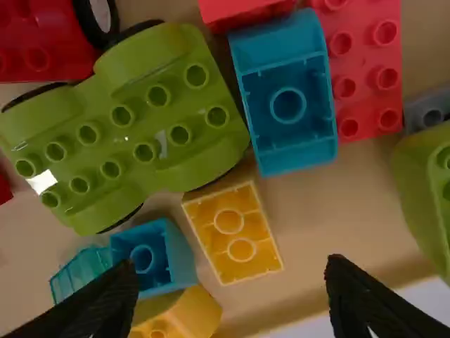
Prompt: With pixel x increasing to the right, is the image centre's x minus the red brick at column 362, row 67's x-coordinate negative or positive? Format: JSON
Response: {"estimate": "negative"}

Prompt: In the camera image, the large blue brick at column 285, row 92 is absent from which side of the red brick at column 362, row 67: left or right? Format: JSON
Response: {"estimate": "right"}

Prompt: Suppose a caption reads 'the small blue brick at column 158, row 257 appears on the right side of the large blue brick at column 285, row 92'. Is the caption in error? Format: JSON
Response: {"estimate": "yes"}

Prompt: Along the camera's left-right direction, which way would the small blue brick at column 158, row 257 have to move to get closer to the yellow brick at column 232, row 231: left or right? Format: JSON
Response: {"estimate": "right"}

Prompt: Turn the image a quarter turn anticlockwise: which of the red brick at column 362, row 67 or the yellow brick at column 232, row 231 is then nearer the right-hand edge? Format: JSON
Response: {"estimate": "the yellow brick"}

